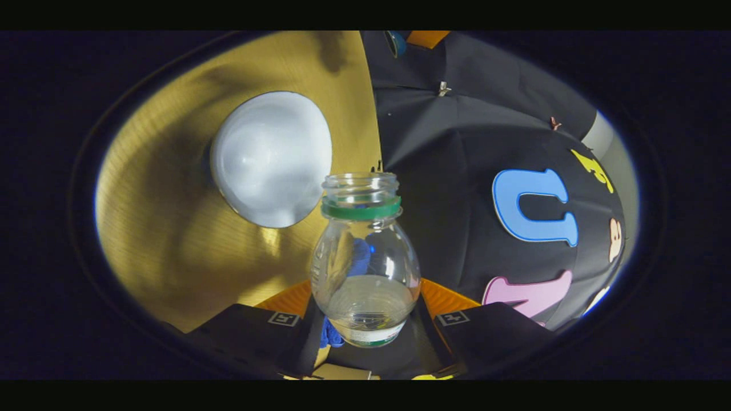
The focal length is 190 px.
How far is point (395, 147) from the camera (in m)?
0.599
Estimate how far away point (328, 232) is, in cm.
9.7
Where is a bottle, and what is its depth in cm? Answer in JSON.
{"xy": [364, 275], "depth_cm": 9.0}
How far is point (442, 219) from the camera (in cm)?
59.4
